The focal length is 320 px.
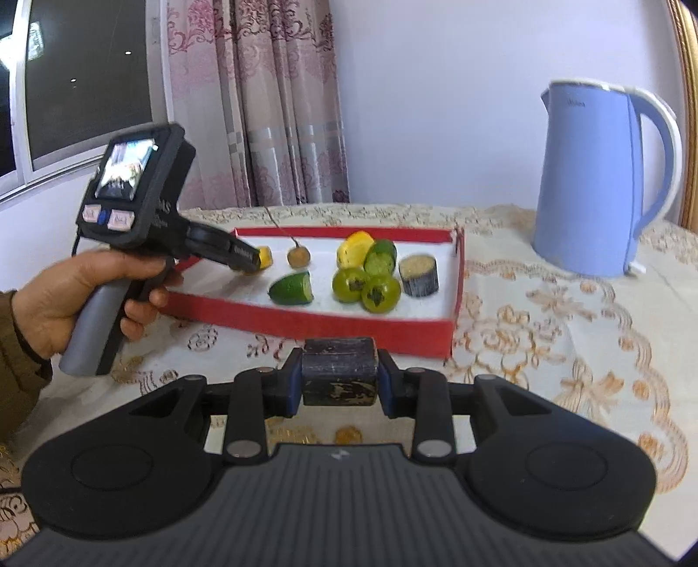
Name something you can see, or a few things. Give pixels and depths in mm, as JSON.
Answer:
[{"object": "blue kettle", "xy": [597, 183], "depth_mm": 267}, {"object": "cream floral tablecloth", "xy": [545, 314], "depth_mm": 252}, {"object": "red tray", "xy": [349, 325], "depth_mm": 232}, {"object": "dark cut chunk", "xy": [340, 371], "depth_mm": 118}]

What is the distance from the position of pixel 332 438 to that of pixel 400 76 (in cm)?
120.0

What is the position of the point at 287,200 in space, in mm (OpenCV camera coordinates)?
(-168, -250, 1046)

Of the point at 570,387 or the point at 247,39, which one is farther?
the point at 247,39

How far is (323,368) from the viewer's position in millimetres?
119

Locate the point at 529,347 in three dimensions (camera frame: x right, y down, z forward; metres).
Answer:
(0.149, 0.056, 0.219)

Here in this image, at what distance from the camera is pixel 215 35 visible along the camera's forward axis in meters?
0.759

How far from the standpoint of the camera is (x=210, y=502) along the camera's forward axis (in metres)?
0.041

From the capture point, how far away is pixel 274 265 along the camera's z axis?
0.402 metres

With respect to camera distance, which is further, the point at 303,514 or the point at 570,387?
the point at 570,387

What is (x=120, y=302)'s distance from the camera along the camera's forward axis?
0.193 m

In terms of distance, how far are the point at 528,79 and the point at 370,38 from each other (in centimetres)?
62.7

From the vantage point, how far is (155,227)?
0.609 ft

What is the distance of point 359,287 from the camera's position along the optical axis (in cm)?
29.0

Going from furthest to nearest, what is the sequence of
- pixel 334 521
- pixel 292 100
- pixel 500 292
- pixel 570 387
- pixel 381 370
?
pixel 292 100
pixel 500 292
pixel 570 387
pixel 381 370
pixel 334 521

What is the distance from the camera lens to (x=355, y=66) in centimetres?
111.2

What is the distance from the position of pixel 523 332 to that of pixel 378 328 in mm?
126

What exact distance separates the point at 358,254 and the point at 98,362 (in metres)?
0.280
